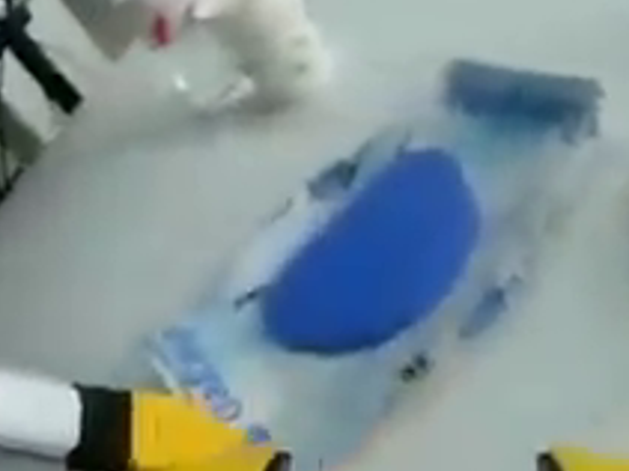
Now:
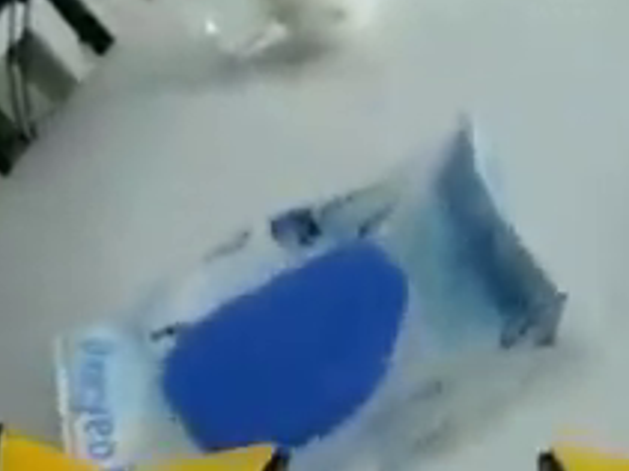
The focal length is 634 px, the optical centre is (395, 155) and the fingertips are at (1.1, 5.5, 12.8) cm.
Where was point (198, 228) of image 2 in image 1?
[175, 276]
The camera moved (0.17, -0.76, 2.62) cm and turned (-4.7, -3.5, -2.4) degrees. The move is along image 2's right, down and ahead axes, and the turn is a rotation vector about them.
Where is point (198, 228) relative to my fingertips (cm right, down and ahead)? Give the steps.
Match in image 1: (175, 276)
Lens distortion: too large to triangulate
Estimated depth ≈ 31.8 cm
Right of the camera ≈ -10.3 cm
Down from the camera ≈ 3.8 cm
Offset = (right, down, depth) − fingertips = (-10.3, 3.8, 31.8) − (1.1, 5.5, 12.8) = (-11.4, -1.7, 19.0) cm
Would the fingertips close on that exact spot? no
